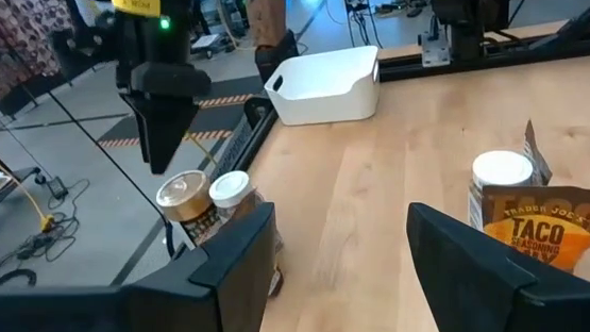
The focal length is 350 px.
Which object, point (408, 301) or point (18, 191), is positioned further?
point (18, 191)

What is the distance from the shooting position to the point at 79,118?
391.1 cm

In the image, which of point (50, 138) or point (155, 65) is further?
point (50, 138)

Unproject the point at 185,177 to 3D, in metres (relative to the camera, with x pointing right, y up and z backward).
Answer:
(-0.124, -0.013, -0.398)

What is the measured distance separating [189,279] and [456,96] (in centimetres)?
60.5

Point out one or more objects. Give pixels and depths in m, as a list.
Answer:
- packet printed TACO [540,234]: 0.253 m

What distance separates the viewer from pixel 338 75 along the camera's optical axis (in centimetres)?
66.8

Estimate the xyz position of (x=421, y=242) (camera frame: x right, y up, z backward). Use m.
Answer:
(0.035, -0.021, -0.094)

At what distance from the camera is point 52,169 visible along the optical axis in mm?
3015

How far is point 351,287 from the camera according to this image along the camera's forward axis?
0.350m

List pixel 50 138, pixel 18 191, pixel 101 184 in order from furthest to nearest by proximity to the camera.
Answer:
pixel 50 138 → pixel 18 191 → pixel 101 184

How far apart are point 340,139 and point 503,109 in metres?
0.254

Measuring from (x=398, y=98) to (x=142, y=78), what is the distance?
1.562 feet

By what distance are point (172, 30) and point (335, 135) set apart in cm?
33.5

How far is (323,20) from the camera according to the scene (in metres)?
3.893

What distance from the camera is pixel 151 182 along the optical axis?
2.340m

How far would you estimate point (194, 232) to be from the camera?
384mm

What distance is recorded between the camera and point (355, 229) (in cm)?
40.9
